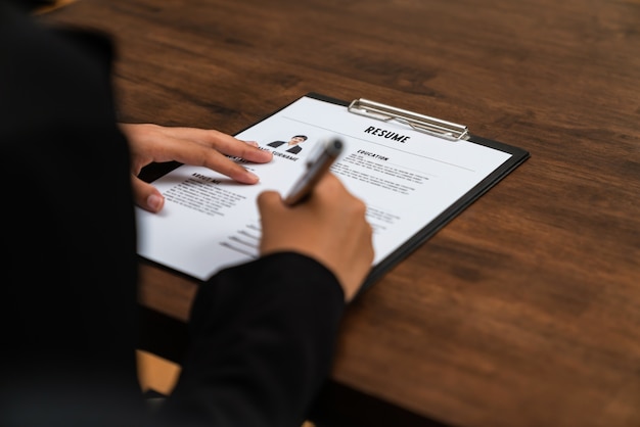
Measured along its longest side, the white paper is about 0.31 m.
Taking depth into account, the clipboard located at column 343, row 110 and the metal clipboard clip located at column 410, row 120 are 0.06 m apart.
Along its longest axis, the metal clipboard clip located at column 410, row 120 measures 0.11 m.
